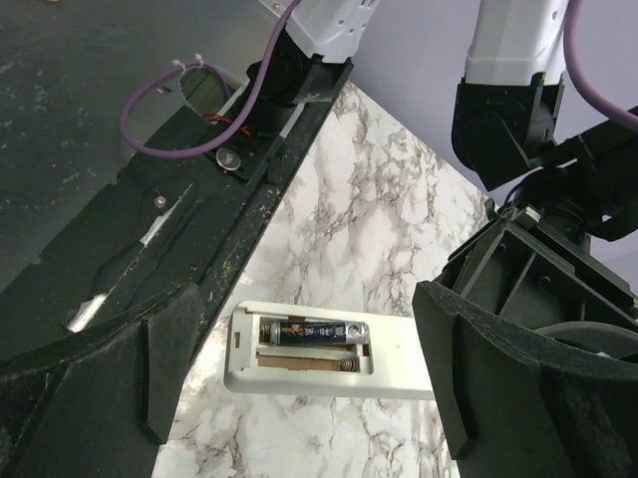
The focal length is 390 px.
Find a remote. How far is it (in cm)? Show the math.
Location: (393, 374)
Opposite edges: (328, 396), (332, 310)
Apparent size = √((332 - 328)² + (396 - 310)²) = 86 px
True size ≈ 3.7 cm
Depth = focal length · true size / apparent size = 390 · 3.7 / 86 = 16.8 cm
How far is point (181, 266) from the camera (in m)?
0.38
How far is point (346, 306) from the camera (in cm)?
46.9
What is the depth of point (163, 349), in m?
0.12
